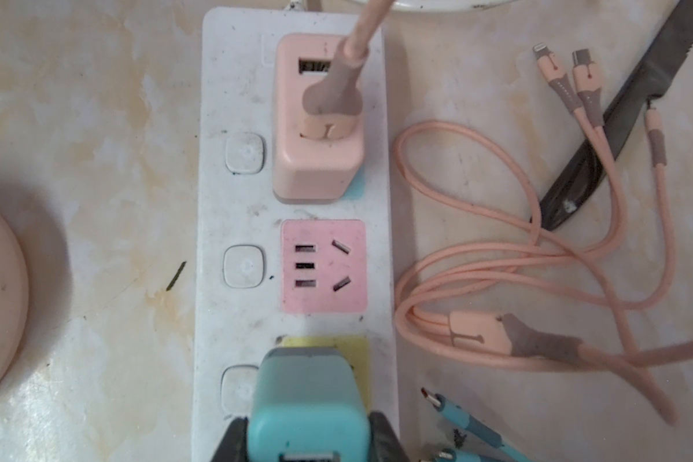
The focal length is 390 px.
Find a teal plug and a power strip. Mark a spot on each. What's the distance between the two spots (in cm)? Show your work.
Teal plug: at (306, 428), depth ≈ 8.1 cm
Power strip: at (295, 266), depth ≈ 15.3 cm
Difference in the image plane ≈ 2.4 cm
Depth difference = 15.3 - 8.1 = 7.2 cm
Total distance = √(difference in the image plane² + depth difference²) = √(2.4² + 7.2²) = 7.6 cm
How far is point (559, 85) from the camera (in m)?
0.203
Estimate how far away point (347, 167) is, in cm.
11.2
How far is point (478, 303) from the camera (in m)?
0.188
